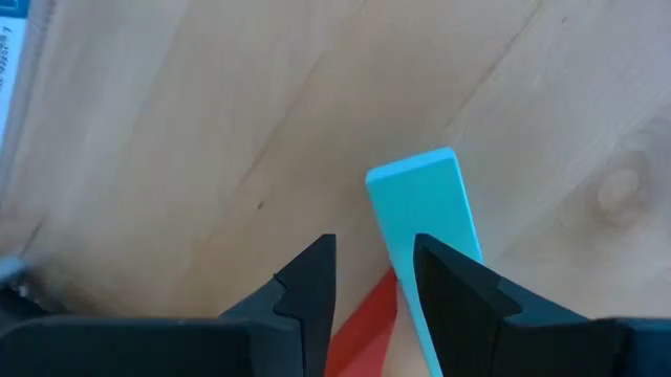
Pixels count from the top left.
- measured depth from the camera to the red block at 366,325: 16.0 centimeters.
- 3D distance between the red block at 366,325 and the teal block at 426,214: 7.2 centimeters.
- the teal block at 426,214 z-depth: 11.7 centimeters.
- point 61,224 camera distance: 15.9 centimeters.
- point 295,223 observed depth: 14.7 centimeters.
